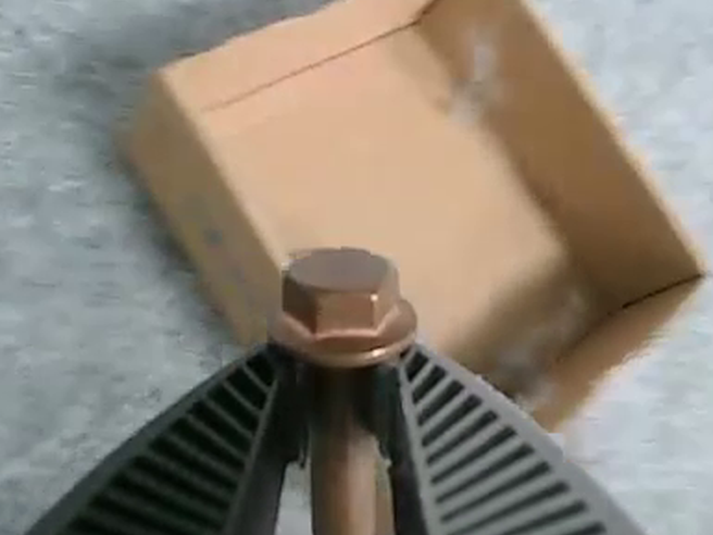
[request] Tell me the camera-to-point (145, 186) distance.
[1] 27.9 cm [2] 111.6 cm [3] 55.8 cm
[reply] [1] 27.9 cm
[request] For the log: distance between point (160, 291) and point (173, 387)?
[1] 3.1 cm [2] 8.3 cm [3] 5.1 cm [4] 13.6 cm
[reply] [1] 3.1 cm
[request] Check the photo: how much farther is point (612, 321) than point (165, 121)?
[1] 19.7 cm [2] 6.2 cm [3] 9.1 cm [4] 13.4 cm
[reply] [3] 9.1 cm
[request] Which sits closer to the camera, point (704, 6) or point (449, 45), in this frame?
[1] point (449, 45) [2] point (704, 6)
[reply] [1] point (449, 45)
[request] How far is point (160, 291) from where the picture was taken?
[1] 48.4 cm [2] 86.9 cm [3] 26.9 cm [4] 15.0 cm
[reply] [3] 26.9 cm
